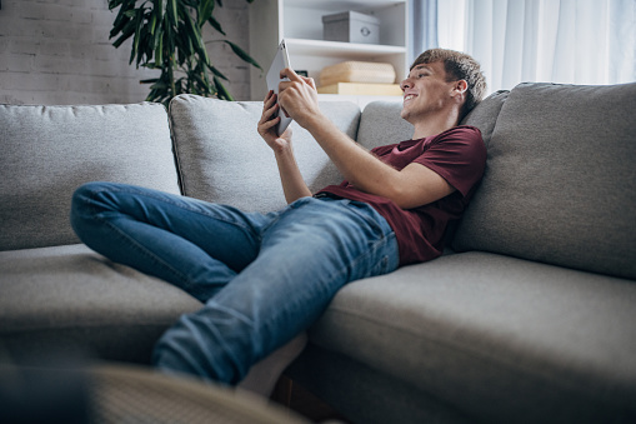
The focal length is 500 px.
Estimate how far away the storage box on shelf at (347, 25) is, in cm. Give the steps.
Edge pixels: (322, 24), (379, 29)
Actual span: about 33.0 cm
Span in pixels = sqrt((379 - 322)^2 + (29 - 24)^2) = 57 px
Distance = focal length * actual span / span in pixels = 500 * 33.0 / 57 = 289.5 cm
